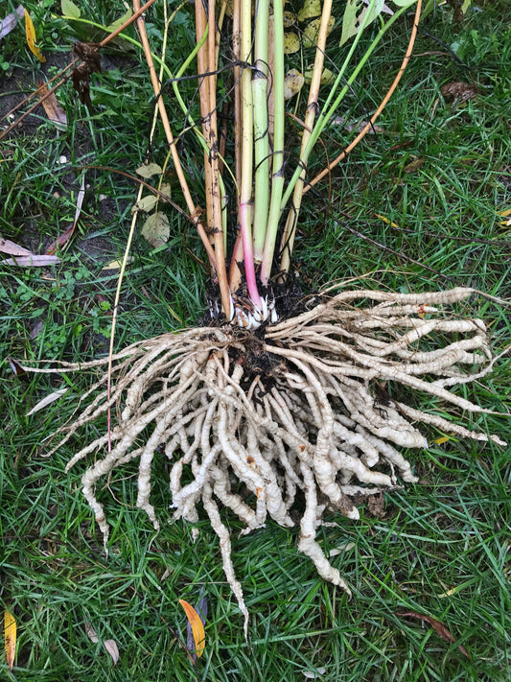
**Question:** Could you estimate how far the dry brown leaf at column 435, row 627 is from the camera, in centimeters?
**Answer:** 52.5

**Question:** Could you estimate how far the yellow-green leaf at column 195, row 626 is from the camera, in centimeters?
**Answer:** 52.7

**Question:** Could you estimate how far the fallen leaf at column 73, row 224 is from the camera, in centimeters?
**Answer:** 60.0

